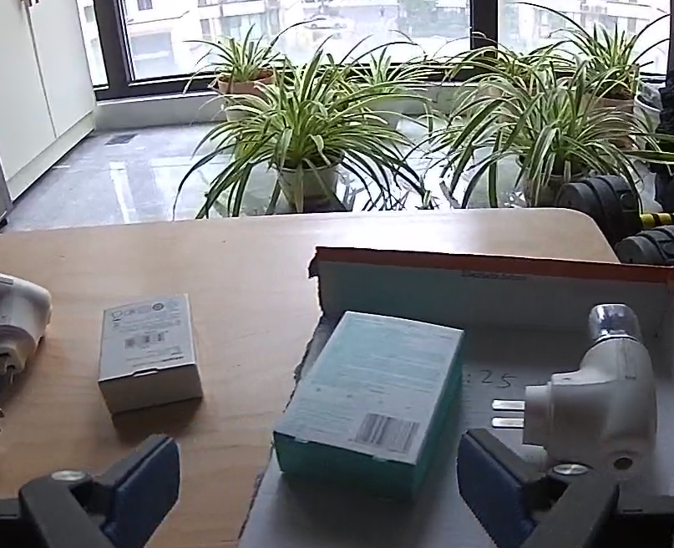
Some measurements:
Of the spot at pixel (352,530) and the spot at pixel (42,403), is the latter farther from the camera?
yep
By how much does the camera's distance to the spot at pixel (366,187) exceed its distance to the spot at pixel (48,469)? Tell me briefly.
The spot at pixel (366,187) sits 98.2 cm further back.
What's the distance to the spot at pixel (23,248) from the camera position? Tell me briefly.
Somewhere near 52.1 cm.
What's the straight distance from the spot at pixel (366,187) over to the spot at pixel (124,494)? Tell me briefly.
About 121.0 cm apart.
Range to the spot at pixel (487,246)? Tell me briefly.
The depth is 46.8 cm.
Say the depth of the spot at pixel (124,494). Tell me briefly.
It's roughly 9.5 cm from the lens.
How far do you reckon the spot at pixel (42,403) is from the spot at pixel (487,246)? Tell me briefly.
Looks like 33.4 cm.
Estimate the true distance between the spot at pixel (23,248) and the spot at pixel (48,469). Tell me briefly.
Straight line: 28.8 cm.
